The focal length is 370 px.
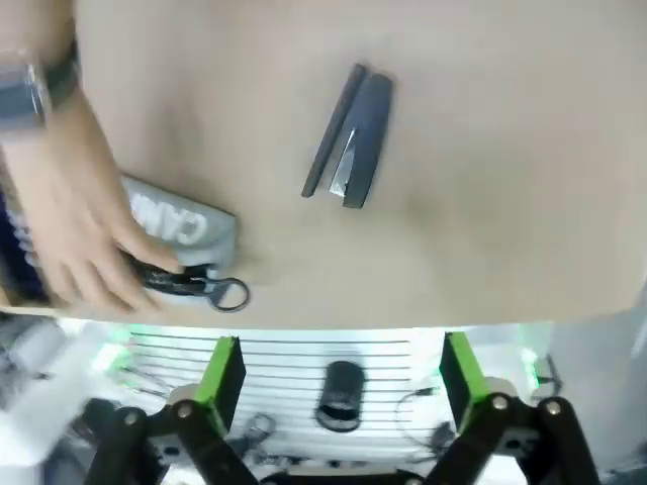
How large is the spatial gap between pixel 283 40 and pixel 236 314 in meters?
0.306

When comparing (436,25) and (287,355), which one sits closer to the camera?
(436,25)

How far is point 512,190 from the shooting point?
0.301 meters

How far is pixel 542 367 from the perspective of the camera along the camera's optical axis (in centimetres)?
51.3

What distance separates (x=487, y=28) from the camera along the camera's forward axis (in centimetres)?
24.5

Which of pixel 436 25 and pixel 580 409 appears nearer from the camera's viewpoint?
pixel 436 25

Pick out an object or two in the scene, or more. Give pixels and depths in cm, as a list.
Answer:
- black stapler (354, 141): 28.4 cm

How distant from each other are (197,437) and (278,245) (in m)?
0.293

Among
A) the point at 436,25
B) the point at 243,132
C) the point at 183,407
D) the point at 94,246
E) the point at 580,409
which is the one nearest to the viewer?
the point at 183,407

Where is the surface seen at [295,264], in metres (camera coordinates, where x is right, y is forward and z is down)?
(-0.029, 0.377, 0.016)

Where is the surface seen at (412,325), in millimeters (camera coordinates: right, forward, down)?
(98, 384, 84)

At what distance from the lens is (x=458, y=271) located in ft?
1.135

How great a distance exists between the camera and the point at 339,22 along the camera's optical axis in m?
0.266

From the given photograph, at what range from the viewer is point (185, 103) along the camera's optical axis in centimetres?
31.8

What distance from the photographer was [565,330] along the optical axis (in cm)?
126.8

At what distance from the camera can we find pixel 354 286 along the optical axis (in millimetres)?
375

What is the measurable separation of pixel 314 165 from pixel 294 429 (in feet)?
2.098

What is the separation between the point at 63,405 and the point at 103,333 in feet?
0.632
